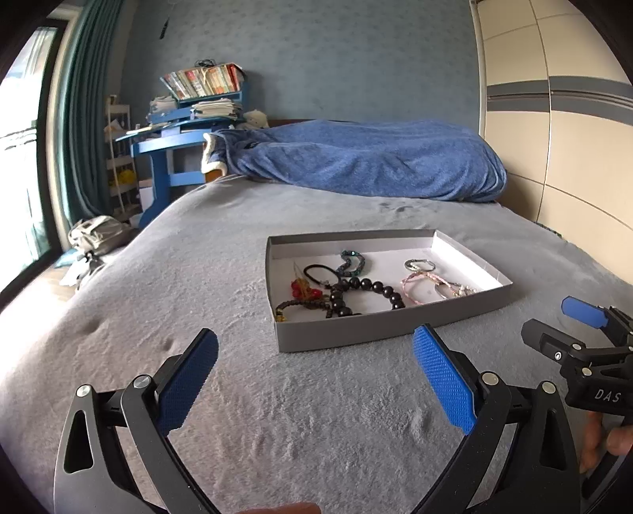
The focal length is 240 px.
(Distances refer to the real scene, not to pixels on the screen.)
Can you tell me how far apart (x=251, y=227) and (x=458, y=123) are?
197.3 centimetres

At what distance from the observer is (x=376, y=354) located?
0.199 meters

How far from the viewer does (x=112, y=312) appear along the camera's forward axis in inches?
8.07

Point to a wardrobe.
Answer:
[574, 138]

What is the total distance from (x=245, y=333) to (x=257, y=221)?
13.72 inches

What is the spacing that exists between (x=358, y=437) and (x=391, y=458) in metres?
0.028

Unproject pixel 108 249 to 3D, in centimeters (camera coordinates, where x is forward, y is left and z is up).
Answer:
(100.6, 118.4, 7.0)

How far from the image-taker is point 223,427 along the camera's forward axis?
129 millimetres

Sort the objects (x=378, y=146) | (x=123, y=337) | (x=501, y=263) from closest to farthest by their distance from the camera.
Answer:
(x=123, y=337) < (x=501, y=263) < (x=378, y=146)

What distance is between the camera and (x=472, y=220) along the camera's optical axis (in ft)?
2.111

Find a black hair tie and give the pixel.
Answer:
(316, 274)

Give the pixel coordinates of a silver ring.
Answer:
(419, 265)

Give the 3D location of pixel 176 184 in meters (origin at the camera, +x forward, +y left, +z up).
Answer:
(1.596, 1.087, 0.594)

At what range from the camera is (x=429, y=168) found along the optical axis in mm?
919

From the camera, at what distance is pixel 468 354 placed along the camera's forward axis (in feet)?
0.618

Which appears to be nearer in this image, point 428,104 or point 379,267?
point 379,267

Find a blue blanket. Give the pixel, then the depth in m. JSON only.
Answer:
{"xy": [367, 161], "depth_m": 0.927}

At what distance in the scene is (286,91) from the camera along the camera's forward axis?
142.3cm

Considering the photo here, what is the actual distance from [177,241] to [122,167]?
1867 millimetres

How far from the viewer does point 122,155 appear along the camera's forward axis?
1386mm

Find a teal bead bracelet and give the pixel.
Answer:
(351, 263)

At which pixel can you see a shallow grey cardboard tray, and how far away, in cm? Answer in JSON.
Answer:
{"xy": [356, 335], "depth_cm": 20.2}

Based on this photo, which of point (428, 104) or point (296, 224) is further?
point (428, 104)
